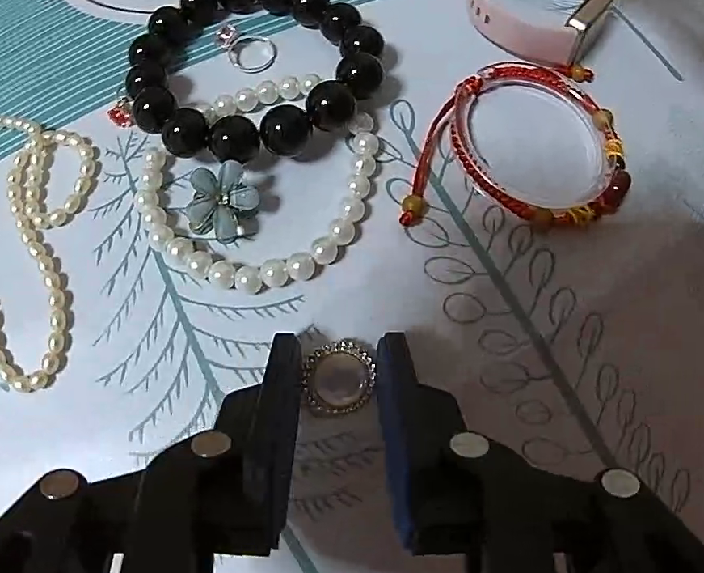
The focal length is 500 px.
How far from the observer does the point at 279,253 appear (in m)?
0.141

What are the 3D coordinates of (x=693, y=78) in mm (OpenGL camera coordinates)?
(154, 86, -169)

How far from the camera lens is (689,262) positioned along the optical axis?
0.470 feet

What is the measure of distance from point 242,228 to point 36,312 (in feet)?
0.234

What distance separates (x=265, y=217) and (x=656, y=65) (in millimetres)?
174

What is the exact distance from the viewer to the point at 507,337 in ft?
0.444

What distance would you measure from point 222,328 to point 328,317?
0.029 meters

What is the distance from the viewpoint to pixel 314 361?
132 mm

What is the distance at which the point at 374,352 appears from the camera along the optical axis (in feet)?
0.438

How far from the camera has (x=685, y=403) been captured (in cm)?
13.0

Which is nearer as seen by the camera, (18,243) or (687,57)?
(18,243)

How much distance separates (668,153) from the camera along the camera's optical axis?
0.511 ft

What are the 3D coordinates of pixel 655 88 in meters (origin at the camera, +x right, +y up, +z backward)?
(0.127, 0.077, -0.165)

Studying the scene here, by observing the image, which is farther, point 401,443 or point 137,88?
point 137,88

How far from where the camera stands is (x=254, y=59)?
0.532ft

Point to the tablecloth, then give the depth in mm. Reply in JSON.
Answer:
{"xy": [576, 325], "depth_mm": 136}

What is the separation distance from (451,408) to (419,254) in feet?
0.183

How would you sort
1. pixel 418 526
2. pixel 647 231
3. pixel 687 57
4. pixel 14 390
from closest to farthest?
1. pixel 418 526
2. pixel 14 390
3. pixel 647 231
4. pixel 687 57
